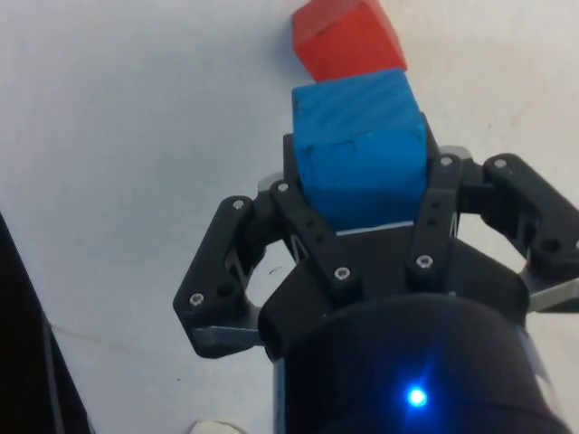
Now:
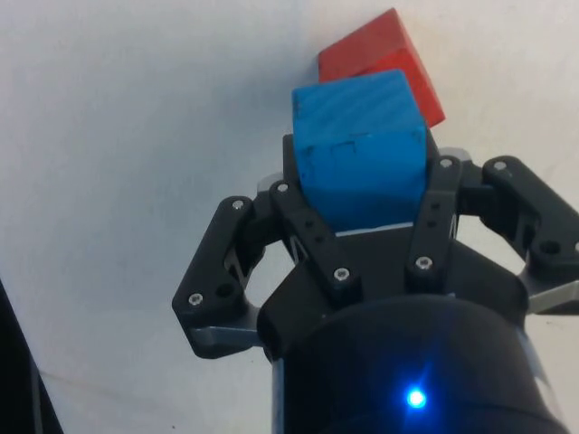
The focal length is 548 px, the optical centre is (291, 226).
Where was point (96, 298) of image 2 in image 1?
[100, 254]
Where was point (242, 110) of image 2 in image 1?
[225, 69]
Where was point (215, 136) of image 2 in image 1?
[202, 95]
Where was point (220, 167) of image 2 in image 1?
[207, 125]
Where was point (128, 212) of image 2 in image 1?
[125, 169]
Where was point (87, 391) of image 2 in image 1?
[95, 344]
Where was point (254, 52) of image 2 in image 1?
[233, 14]
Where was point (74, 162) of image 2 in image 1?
[74, 123]
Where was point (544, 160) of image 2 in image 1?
[506, 110]
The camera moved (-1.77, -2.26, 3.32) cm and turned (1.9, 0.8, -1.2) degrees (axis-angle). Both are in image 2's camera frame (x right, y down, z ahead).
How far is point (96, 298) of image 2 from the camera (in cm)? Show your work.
Match in image 1: (100, 254)
Lens distortion: small
Corrected for the turn = (100, 254) rotated by (-1.9, -0.8, 1.2) degrees = (90, 268)
Shift in y = 268 − 298 = -30 px
Pixels from centre = 268 − 226 = 42 px
Depth = (focal length × move down − pixels from centre × move ahead) / shift = (548 × (-2.26) − 42 × 3.32) / (-30) = (-1238.48 − 139.44) / (-30) = -1377.92 / (-30) = 45.9 cm
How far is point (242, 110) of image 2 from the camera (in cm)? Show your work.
Match in image 1: (225, 69)
Lens distortion: small
Corrected for the turn = (225, 69) rotated by (-1.9, -0.8, 1.2) degrees = (221, 87)
Shift in y = 87 − 110 = -23 px
Pixels from centre = 87 − 226 = -139 px
Depth = (focal length × move down − pixels from centre × move ahead) / shift = (548 × (-2.26) − (-139) × 3.32) / (-23) = (-1238.48 − (-461.48)) / (-23) = -777 / (-23) = 33.8 cm
